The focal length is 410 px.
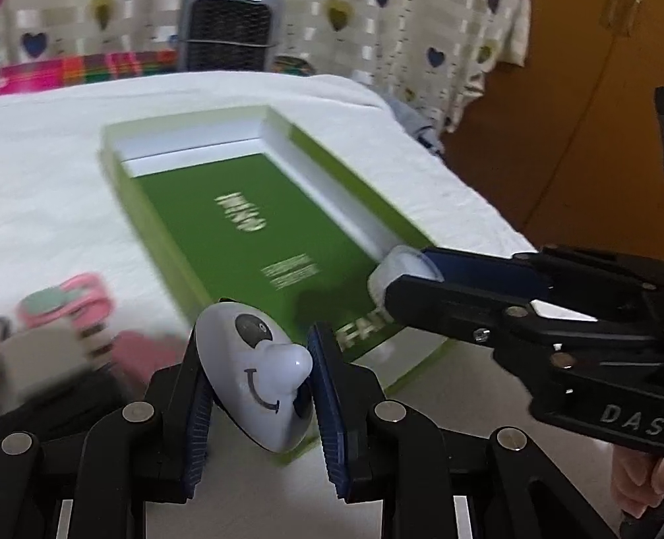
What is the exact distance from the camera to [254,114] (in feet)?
1.05

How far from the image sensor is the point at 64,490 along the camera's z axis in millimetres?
58

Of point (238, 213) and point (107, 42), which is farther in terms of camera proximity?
point (107, 42)

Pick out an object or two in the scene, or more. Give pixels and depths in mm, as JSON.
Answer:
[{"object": "white smiley-face toy", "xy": [254, 372], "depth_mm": 93}]

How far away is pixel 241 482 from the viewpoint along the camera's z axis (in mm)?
154

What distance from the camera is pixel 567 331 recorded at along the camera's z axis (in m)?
0.10

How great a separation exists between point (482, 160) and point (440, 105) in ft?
0.66

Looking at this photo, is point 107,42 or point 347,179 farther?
point 107,42

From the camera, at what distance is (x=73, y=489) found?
0.06 meters

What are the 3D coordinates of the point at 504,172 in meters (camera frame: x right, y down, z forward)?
(0.468, -0.241, 0.992)

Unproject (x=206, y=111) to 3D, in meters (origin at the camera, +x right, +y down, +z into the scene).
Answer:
(-0.095, -0.123, 0.287)

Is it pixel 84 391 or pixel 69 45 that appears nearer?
pixel 84 391

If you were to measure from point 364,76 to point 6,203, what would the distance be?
782 mm

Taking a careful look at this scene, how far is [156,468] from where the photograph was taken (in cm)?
6.5

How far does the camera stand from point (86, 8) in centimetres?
47.3

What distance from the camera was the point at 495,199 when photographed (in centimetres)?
104.1

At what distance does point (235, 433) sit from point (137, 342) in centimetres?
6.0

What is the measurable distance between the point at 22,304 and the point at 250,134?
237 millimetres
